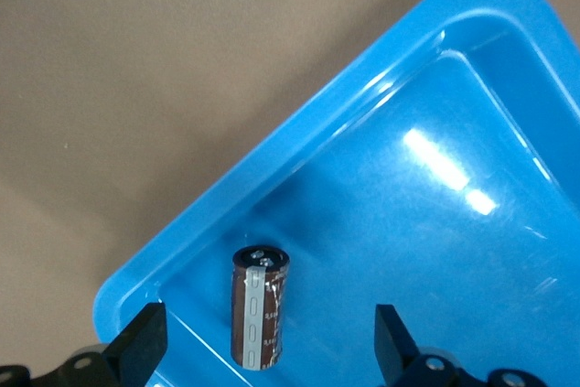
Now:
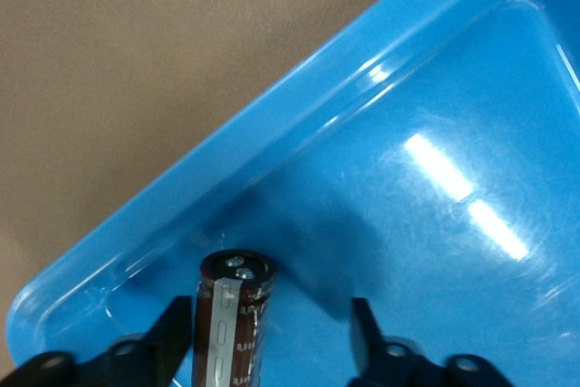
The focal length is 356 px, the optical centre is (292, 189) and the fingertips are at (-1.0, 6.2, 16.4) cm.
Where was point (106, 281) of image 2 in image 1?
[159, 276]
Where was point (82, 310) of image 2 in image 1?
[142, 299]
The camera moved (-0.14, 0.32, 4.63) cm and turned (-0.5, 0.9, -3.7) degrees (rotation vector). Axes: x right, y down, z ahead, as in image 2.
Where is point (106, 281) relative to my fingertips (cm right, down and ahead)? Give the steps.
Same point in image 1: (159, 276)
Lens distortion: small
With the camera's turn undone = (159, 276) rotated by (0.5, -0.9, 3.7) degrees = (148, 264)
Shift in x = 148 - 106 = 42 px
Pixels from centre = 148 - 292 = -144 px
Depth = (focal length · move right - pixels from centre · move ahead) / shift = (356 · (-0.14) - (-144) · 4.63) / 42 = (-49.84 - (-666.72)) / 42 = 616.88 / 42 = 14.7 cm
Right of the camera = (x - centre x) · depth / focal length = (106 - 292) · 14.7 / 356 = -7.7 cm
Down from the camera = (y - centre y) · depth / focal length = (281 - 189) · 14.7 / 356 = 3.8 cm
Offset = (right, down, depth) - fingertips = (-7.7, 3.8, 14.7) - (-1.0, 6.2, 16.4) = (-6.7, -2.4, -1.7) cm
Between the fingers? no
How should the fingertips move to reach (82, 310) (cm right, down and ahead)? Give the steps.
Same point in image 1: (142, 299)
Lens distortion: small
With the camera's turn undone = (142, 299) rotated by (0.5, -0.9, 3.7) degrees = (129, 286)
Shift in x = 129 - 82 = 47 px
Pixels from centre = 129 - 292 = -163 px
Depth = (focal length · move right - pixels from centre · move ahead) / shift = (356 · (-0.14) - (-163) · 4.63) / 47 = (-49.84 - (-754.69)) / 47 = 704.85 / 47 = 15.0 cm
Right of the camera ≈ -9.0 cm
Down from the camera ≈ 5.2 cm
Offset = (right, down, depth) - fingertips = (-9.0, 5.2, 15.0) - (-1.0, 6.2, 16.4) = (-8.0, -1.0, -1.4) cm
Between the fingers? no
